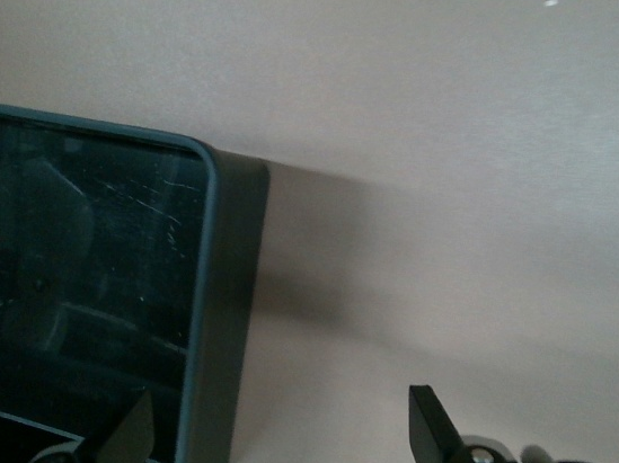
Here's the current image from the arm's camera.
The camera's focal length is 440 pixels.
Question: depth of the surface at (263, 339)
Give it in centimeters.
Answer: 27.3 centimeters.

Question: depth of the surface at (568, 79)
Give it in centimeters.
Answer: 21.7 centimeters.

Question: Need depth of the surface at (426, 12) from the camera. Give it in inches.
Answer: 8.9 inches.

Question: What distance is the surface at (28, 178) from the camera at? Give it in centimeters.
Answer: 28.6 centimeters.

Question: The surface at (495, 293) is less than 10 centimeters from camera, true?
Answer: No.

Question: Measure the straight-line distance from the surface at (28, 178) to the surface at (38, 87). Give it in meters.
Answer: 0.059 meters.

